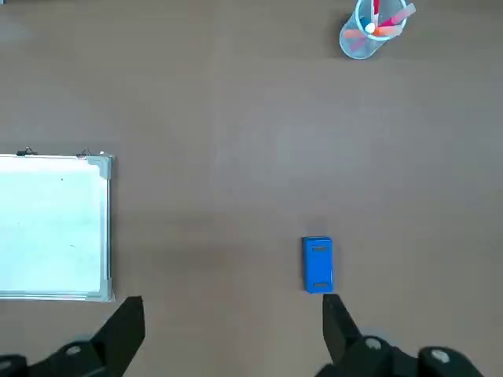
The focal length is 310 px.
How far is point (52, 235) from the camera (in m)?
0.615
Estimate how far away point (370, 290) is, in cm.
63.4
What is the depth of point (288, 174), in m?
0.623
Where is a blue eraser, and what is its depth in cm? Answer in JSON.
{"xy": [317, 247], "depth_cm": 59.8}
